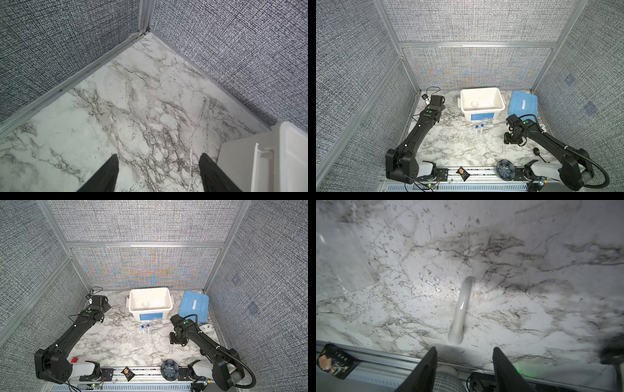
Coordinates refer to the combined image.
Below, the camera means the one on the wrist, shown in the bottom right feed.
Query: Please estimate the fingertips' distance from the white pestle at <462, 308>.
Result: about 0.064 m
